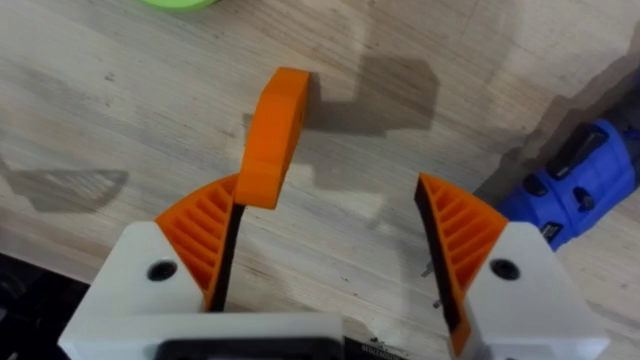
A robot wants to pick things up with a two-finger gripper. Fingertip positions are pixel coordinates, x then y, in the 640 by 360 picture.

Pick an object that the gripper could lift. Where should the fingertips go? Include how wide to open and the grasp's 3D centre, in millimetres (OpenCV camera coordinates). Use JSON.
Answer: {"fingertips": [[231, 135], [311, 149]], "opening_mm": 42, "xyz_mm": [-27, -17, 188]}

